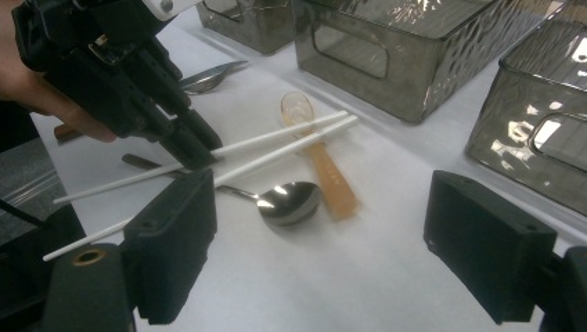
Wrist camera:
**Quick one: depth of the spot at x=468, y=305? Round it. Say it as you would aloud.**
six inches

**Does the gap between the lens and the spot at x=270, y=78 exceed 8.6 inches? Answer yes or no.**
yes

**Which object, the spot at x=197, y=108 or the spot at x=565, y=144, has more distance to the camera?**
the spot at x=197, y=108

**What's the depth of the spot at x=310, y=249 in this frame? Round it. Say it as you would aloud.**
eight inches

**Could you estimate how far the spot at x=471, y=260 is from the camera? Round it. Say it as you would aloud.**
three inches

**How far are the spot at x=364, y=296 and the spot at x=471, y=260 from each other? Round it. Say it as you would aloud.**
four inches

**What's the distance to the spot at x=364, y=296 from the camera position? Round it. Say it as you would aloud.**
seven inches

**Checking: how far is the spot at x=468, y=305 from the spot at x=270, y=78? Round it. Say it as you would aloud.**
ten inches

